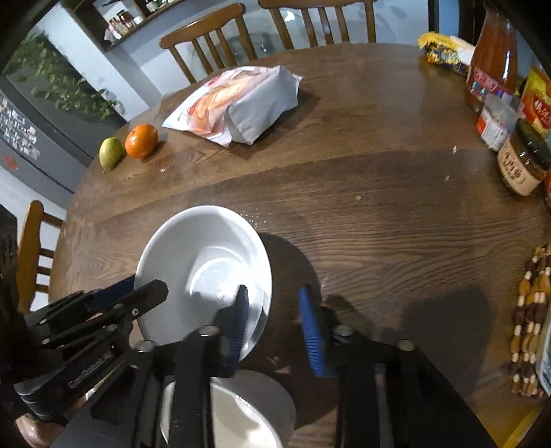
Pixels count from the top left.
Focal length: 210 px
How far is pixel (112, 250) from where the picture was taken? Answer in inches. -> roughly 9.5 inches
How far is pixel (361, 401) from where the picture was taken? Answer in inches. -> roughly 1.7 inches
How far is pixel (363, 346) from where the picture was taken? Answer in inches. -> roughly 2.7 inches
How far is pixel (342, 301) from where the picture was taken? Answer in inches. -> roughly 5.5 inches
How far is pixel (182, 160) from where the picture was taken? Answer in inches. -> roughly 10.0 inches
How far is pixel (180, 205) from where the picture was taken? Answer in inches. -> roughly 8.7 inches
